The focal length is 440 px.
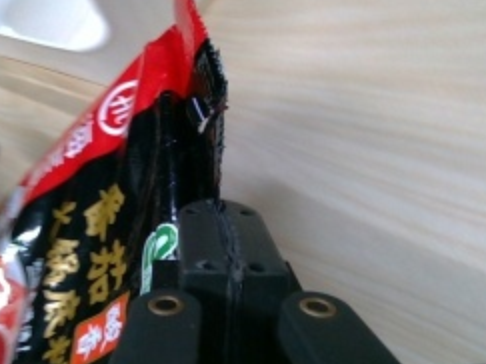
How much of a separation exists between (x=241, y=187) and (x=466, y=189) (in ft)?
0.326

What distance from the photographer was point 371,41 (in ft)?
0.821

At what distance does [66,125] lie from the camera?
302 millimetres

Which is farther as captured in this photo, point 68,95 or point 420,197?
point 68,95

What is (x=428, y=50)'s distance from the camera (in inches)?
9.25

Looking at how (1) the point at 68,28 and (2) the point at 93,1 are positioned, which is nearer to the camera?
(2) the point at 93,1

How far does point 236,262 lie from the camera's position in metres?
0.082

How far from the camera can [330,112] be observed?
0.773 ft

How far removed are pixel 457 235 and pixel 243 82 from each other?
14.0 cm

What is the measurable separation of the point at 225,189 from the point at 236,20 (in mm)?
125

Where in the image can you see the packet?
[79,252]

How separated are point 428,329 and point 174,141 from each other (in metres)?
0.121

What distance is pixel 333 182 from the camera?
21.6 cm

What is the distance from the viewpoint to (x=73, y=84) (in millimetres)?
322

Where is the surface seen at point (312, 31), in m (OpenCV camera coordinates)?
(0.039, -0.088, 0.267)

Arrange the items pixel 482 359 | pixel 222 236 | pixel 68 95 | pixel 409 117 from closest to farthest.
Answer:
pixel 222 236 → pixel 482 359 → pixel 409 117 → pixel 68 95

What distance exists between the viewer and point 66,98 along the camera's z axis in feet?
1.038

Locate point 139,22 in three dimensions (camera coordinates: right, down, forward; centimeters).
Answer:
(-6.3, -9.7, 26.1)
